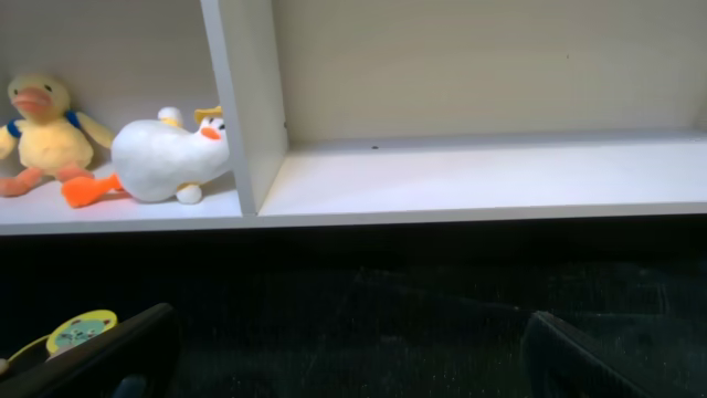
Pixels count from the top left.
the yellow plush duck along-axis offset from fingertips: 11.3 inches
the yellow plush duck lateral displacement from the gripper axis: 12.7 inches left
